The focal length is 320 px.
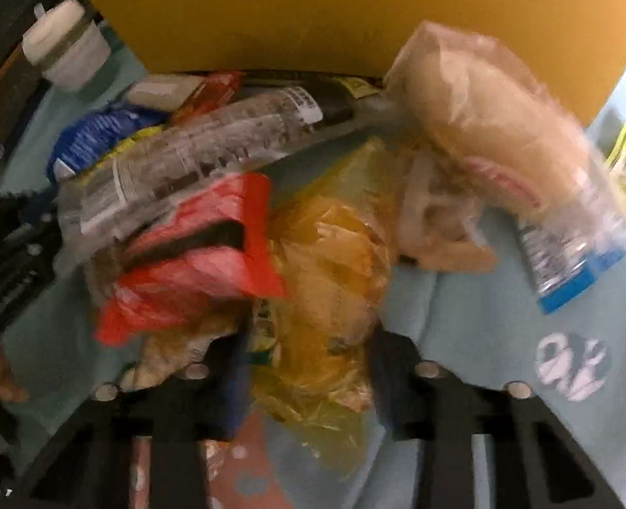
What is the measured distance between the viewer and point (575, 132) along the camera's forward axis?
72mm

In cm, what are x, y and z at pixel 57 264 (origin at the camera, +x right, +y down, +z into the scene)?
(-11.3, 0.7, 10.6)

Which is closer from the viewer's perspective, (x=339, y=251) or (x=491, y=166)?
(x=491, y=166)

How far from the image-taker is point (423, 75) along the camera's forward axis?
82 mm

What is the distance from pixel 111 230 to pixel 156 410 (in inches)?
3.10

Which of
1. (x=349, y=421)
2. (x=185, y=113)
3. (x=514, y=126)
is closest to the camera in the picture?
(x=514, y=126)

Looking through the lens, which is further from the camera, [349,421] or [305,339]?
[349,421]

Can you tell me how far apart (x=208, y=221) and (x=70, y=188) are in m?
0.079

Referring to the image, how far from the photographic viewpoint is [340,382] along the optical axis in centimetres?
10.5

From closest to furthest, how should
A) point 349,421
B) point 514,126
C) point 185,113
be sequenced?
point 514,126 → point 349,421 → point 185,113

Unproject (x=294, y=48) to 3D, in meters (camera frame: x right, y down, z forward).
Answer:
(-0.011, -0.118, 0.154)

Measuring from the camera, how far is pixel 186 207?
0.368 feet

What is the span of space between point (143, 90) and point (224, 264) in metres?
0.214

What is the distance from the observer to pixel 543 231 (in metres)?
0.137

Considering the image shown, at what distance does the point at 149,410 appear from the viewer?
6.7 cm

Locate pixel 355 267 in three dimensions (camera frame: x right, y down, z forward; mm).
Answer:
(14, 4, 106)

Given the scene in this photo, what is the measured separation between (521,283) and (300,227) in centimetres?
11.7

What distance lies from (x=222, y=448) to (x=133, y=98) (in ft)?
0.891

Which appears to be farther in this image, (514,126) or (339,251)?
(339,251)

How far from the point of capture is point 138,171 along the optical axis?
11.1cm

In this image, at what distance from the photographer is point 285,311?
10.7 cm

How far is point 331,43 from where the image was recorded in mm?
143

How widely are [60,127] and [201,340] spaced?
360 mm
